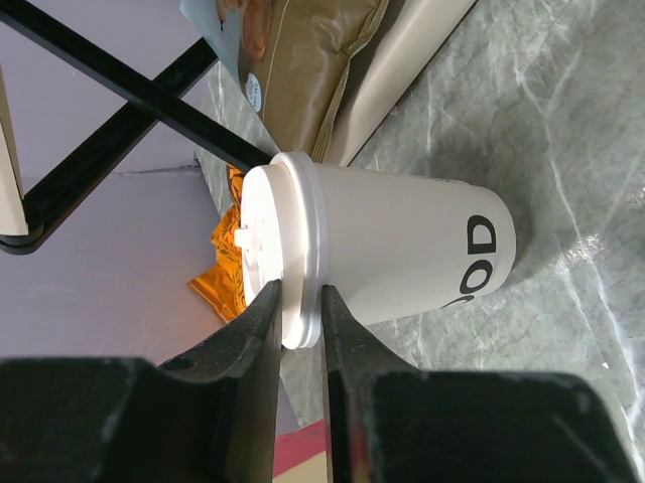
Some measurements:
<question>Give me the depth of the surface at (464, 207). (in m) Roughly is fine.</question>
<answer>In camera coordinates, the surface at (464, 207) has a depth of 0.18 metres.</answer>
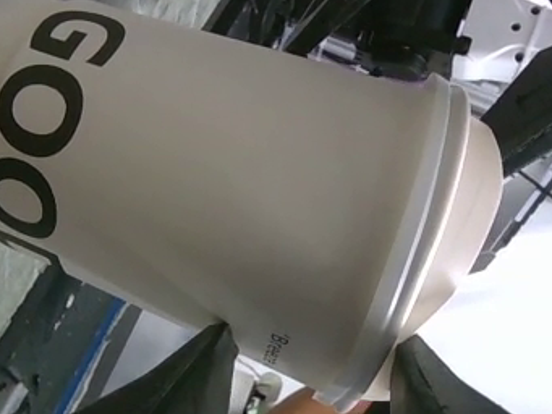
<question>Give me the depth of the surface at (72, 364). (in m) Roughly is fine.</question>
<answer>In camera coordinates, the surface at (72, 364) has a depth of 0.30 metres.</answer>
